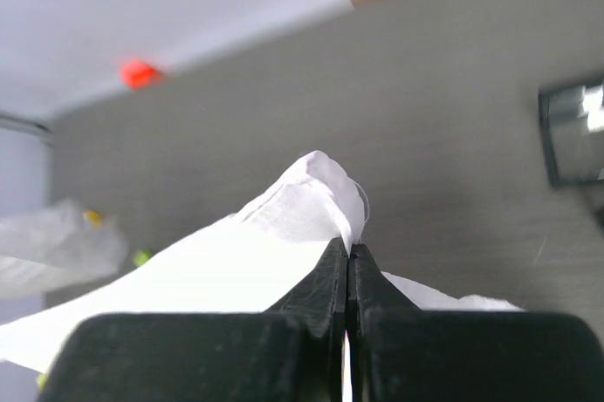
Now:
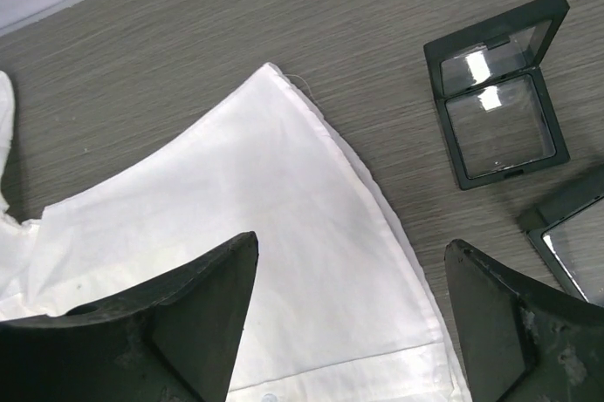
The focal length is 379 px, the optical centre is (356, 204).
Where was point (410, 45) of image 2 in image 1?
[525, 79]
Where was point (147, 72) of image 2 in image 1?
[321, 85]
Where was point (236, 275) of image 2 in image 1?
on the gripper
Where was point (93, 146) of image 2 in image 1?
[278, 134]
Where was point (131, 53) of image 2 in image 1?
[310, 70]
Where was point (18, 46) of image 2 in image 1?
[230, 61]
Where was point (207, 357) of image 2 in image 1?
on the gripper
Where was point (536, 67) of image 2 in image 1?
out of view
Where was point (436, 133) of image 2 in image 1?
[538, 146]
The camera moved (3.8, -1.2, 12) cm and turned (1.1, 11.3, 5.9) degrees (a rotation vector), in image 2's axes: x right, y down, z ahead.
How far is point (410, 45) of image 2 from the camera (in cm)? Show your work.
Same point in image 1: (525, 79)
Lens distortion: small
Corrected for the turn = (525, 79) rotated by (-1.1, -11.3, -5.9) degrees = (429, 82)
Shift in y = 82 − 45 = 37 px
Pixels from centre = 82 − 204 = -122 px
Depth = (focal length × move down − pixels from centre × move ahead) / shift = (379 × (-1.2) − (-122) × 12) / 37 = (-454.8 − (-1464)) / 37 = 1009.2 / 37 = 27.3 cm
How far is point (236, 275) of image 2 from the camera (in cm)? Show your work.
Same point in image 1: it moves with the camera, so can't triangulate
Estimated depth ≈ 12.6 cm
